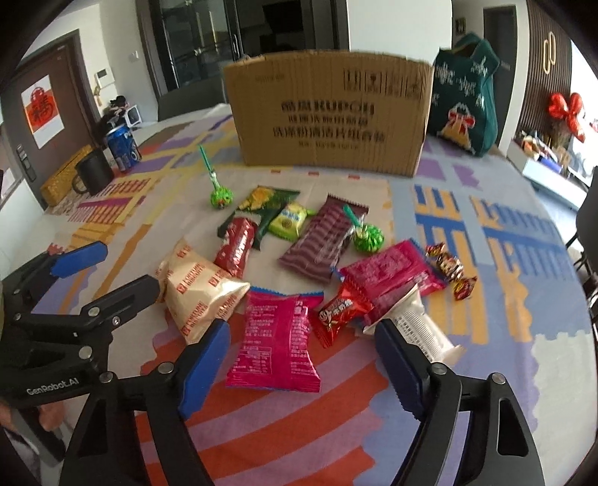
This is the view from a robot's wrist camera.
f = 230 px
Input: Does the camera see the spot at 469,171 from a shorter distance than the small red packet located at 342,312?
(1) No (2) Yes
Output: (1) No
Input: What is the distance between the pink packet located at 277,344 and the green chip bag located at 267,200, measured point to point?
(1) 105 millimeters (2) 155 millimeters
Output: (2) 155 millimeters
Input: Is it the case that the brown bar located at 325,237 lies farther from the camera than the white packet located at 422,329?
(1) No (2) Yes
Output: (2) Yes
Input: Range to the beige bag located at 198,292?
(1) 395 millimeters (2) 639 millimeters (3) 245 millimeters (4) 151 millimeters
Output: (4) 151 millimeters
